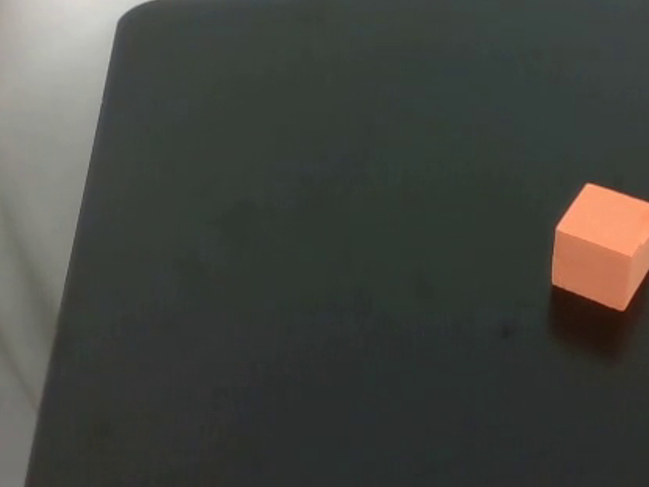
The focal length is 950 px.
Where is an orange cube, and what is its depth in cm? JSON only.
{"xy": [607, 232], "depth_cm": 42.4}
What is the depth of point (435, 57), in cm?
59.3
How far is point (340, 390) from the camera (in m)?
0.41
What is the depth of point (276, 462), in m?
0.38
